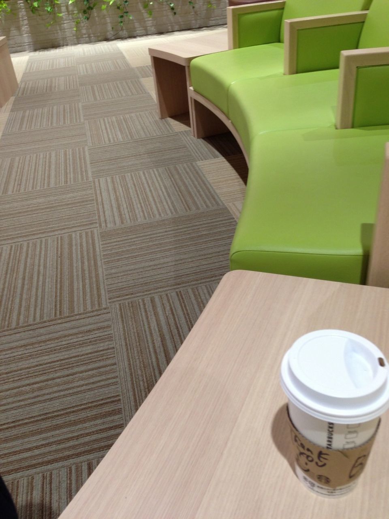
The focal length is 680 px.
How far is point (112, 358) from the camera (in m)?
2.41
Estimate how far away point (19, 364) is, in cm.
242.1
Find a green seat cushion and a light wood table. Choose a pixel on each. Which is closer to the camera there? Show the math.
Green seat cushion: at (283, 103), depth ≈ 278.7 cm
Light wood table: at (179, 68), depth ≈ 413.1 cm
Compare the depths: 278.7 < 413.1
Answer: green seat cushion
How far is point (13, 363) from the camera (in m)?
2.43
